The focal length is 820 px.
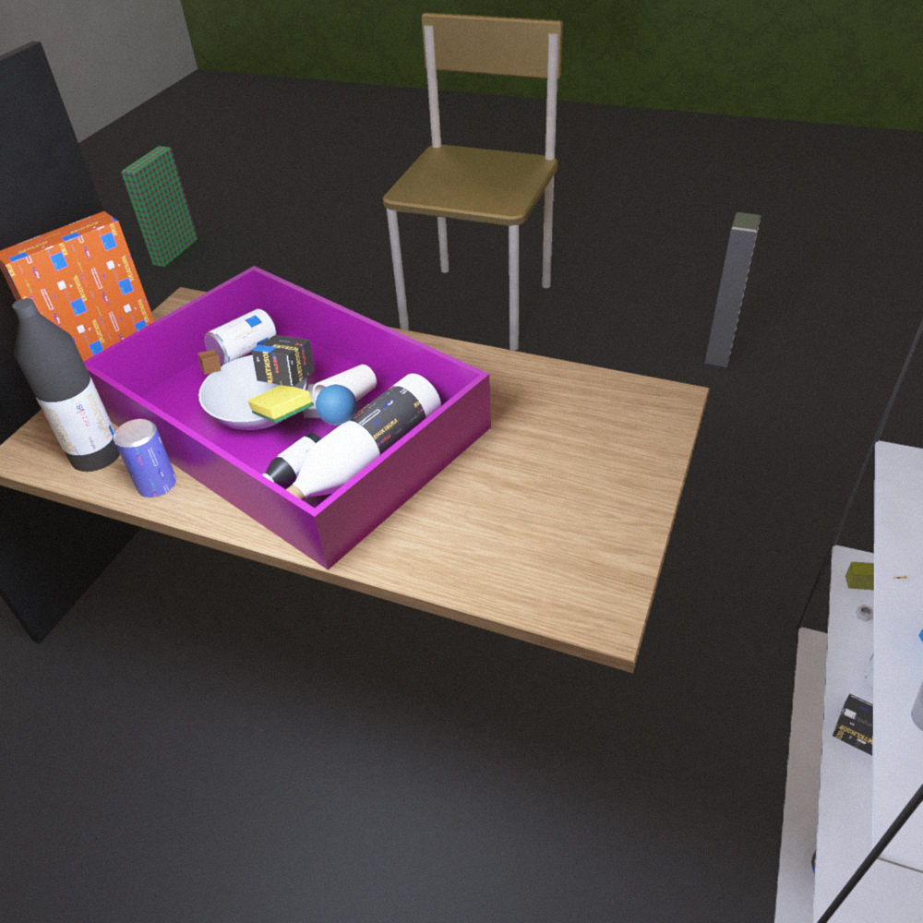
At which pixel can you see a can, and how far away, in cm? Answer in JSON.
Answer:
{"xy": [240, 335], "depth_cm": 152.0}

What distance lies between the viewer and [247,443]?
1.447 metres

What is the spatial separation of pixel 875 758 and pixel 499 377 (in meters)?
0.867

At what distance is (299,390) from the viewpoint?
138.3cm

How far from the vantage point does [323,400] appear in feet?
4.316

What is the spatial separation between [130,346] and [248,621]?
2.372 ft

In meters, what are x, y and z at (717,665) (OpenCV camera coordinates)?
(0.552, 0.440, 1.774)

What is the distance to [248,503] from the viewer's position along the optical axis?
1.292 metres

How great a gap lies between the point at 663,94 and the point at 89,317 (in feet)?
10.852

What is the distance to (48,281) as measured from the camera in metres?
1.379

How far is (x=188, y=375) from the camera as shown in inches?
62.95

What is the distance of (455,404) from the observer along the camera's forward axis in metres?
1.325

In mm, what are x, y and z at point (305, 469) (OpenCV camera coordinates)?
(-244, 12, 1294)

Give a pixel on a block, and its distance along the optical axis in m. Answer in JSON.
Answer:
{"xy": [209, 362], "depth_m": 1.485}

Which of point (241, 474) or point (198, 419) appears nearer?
point (241, 474)

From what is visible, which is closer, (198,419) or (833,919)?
(833,919)

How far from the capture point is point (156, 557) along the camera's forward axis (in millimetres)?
2067

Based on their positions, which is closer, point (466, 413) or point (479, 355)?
point (466, 413)

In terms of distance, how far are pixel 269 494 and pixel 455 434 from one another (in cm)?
32.5
